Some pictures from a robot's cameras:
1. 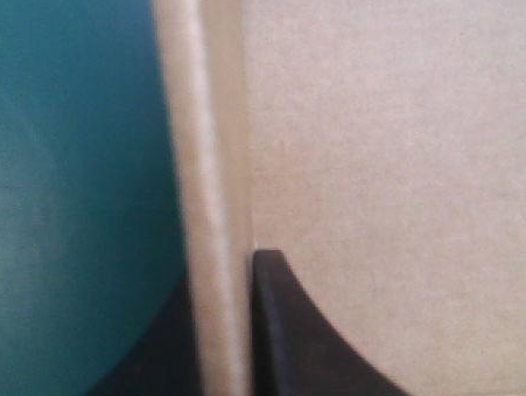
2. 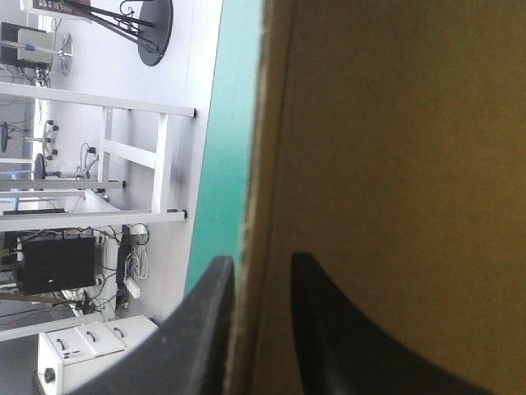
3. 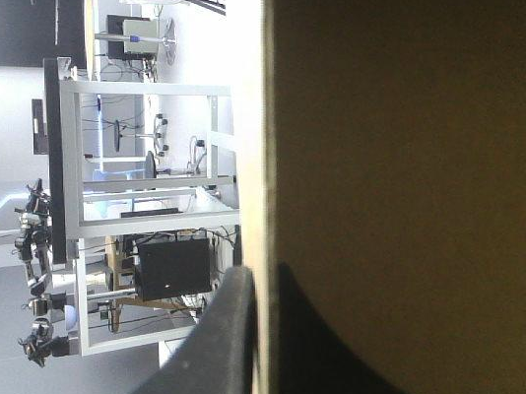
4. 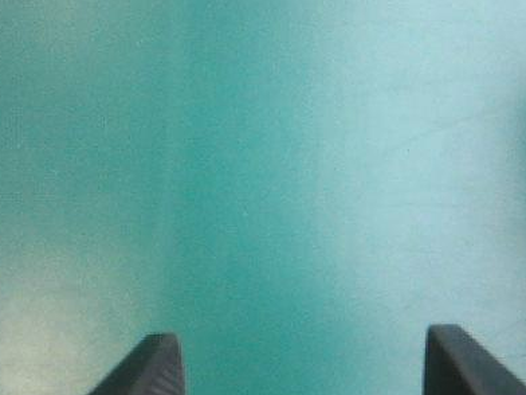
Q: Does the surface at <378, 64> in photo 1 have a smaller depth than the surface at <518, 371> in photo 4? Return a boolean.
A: true
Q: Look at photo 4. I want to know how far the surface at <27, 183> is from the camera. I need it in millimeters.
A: 301mm
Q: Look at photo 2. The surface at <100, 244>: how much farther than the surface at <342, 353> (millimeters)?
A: 2764mm
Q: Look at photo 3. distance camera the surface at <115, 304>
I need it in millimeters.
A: 3278mm
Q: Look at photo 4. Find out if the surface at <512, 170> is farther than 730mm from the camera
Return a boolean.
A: false
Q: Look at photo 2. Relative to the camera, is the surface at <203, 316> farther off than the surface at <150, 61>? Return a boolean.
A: false
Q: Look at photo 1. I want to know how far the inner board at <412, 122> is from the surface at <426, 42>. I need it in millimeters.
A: 24mm
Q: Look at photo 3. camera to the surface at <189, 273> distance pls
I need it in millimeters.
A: 2976mm
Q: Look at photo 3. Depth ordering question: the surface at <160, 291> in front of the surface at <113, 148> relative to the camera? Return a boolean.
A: true
